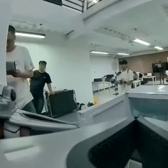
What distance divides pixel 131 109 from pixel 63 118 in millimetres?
2692

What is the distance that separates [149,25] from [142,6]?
155.1 cm

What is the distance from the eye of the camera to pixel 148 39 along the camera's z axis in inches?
147.83

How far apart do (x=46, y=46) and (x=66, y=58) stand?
2.514 ft

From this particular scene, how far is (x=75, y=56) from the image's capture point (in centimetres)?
408.2

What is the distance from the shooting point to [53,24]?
2.632 meters

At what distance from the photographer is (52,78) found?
12.156ft

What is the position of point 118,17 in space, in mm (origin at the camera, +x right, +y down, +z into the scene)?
(617, -1388, 1954)

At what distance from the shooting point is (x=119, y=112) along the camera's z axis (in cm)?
64.5

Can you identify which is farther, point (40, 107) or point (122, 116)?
point (40, 107)

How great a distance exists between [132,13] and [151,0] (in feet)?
1.847

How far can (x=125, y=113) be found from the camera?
0.676 m

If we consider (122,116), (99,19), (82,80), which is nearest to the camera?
(122,116)

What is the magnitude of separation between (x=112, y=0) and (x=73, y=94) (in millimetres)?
2753

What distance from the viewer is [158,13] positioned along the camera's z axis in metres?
1.845

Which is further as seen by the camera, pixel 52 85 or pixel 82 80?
pixel 82 80

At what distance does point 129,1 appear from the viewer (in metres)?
1.527

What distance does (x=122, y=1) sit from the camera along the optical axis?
1.660m

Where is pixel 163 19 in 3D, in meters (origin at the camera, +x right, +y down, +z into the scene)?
(1.986, -1.776, 2.056)

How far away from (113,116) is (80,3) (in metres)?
3.473

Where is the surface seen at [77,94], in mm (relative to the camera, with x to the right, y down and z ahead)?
(-246, 370, 4189)

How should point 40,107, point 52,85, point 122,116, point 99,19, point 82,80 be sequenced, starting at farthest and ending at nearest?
1. point 82,80
2. point 52,85
3. point 40,107
4. point 99,19
5. point 122,116

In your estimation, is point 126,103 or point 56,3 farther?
point 56,3
